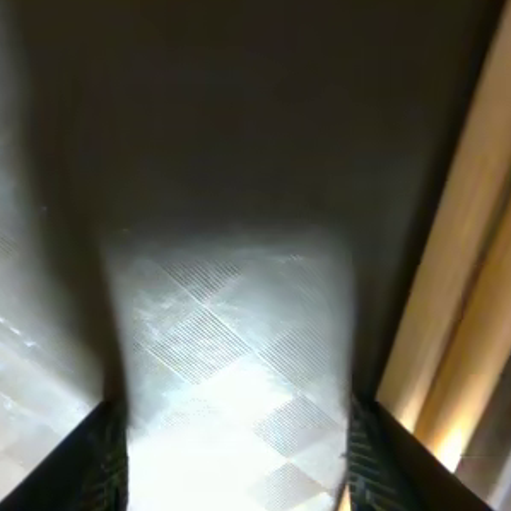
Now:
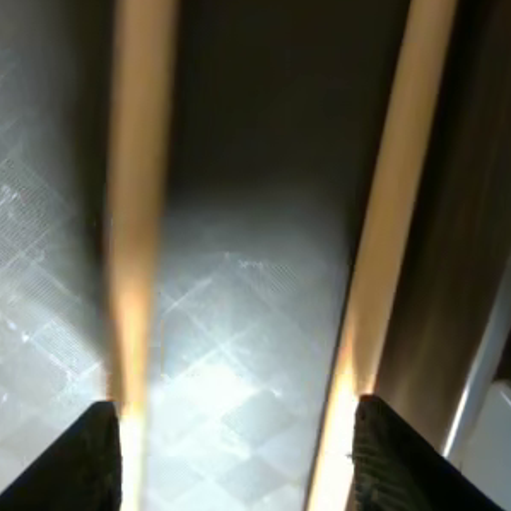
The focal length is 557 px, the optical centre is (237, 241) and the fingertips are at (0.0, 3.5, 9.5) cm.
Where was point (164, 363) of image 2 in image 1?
[186, 367]
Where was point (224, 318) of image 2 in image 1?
[259, 321]
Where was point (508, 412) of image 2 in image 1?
out of view
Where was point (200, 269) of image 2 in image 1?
[230, 266]
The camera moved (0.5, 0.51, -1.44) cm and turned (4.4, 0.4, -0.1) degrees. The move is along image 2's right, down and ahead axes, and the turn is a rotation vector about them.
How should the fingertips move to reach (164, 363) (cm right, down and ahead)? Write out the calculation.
Same point in image 1: (186, 367)
Lens distortion: small
With the camera's turn undone = (186, 367) rotated by (-4.4, -0.4, 0.1) degrees = (181, 413)
Parallax in y = 413 − 363 = 50 px
Pixels from centre = 413 − 241 = 172 px
Depth = (focal length × move down − pixels from centre × move ahead) / parallax = (557 × 0.51 − 172 × (-1.44)) / 50 = (284.07 − (-247.68)) / 50 = 531.75 / 50 = 10.6 cm
Right of the camera = (x − centre x) × depth / focal length = (164 − 237) × 10.6 / 557 = -1.4 cm
Down from the camera = (y − centre y) × depth / focal length = (363 − 241) × 10.6 / 557 = 2.3 cm
From the fingertips = (right, down, depth) − fingertips = (-1.4, 2.3, 10.6) − (0.0, 3.5, 9.5) = (-1.4, -1.2, 1.1) cm
If I closed now, would that point be between the fingertips? maybe
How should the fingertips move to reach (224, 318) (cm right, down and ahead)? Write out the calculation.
Same point in image 1: (259, 321)
Lens distortion: small
With the camera's turn undone = (259, 321) rotated by (-4.4, -0.4, 0.1) degrees = (255, 365)
Parallax in y = 365 − 318 = 47 px
Pixels from centre = 365 − 241 = 124 px
Depth = (focal length × move down − pixels from centre × move ahead) / parallax = (557 × 0.51 − 124 × (-1.44)) / 47 = (284.07 − (-178.56)) / 47 = 462.63 / 47 = 9.8 cm
Right of the camera = (x − centre x) × depth / focal length = (224 − 237) × 9.8 / 557 = -0.2 cm
Down from the camera = (y − centre y) × depth / focal length = (318 − 241) × 9.8 / 557 = 1.4 cm
From the fingertips = (right, down, depth) − fingertips = (-0.2, 1.4, 9.8) − (0.0, 3.5, 9.5) = (-0.2, -2.1, 0.3) cm
If I closed now, would that point be between the fingertips? maybe
